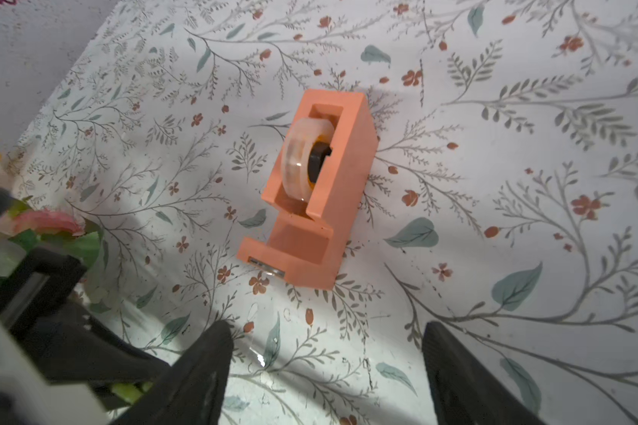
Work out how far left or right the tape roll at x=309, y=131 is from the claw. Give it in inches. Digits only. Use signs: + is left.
+0.5

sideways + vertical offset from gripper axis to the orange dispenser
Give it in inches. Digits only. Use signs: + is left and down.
+0.2, -1.2

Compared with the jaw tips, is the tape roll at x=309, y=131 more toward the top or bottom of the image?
top

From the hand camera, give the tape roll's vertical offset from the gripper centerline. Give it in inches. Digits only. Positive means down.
-2.0

